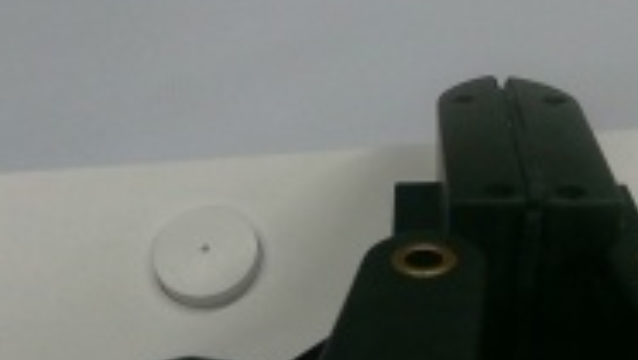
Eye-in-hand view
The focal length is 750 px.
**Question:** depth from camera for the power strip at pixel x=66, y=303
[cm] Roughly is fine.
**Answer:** 11 centimetres

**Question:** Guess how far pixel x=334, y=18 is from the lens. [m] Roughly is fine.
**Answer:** 0.18 metres

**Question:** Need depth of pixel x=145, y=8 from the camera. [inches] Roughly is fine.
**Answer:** 7 inches

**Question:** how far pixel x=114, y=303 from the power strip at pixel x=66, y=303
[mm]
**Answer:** 6 millimetres

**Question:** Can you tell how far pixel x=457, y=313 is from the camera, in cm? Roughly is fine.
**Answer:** 7 centimetres

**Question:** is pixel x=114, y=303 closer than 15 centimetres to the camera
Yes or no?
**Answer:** Yes

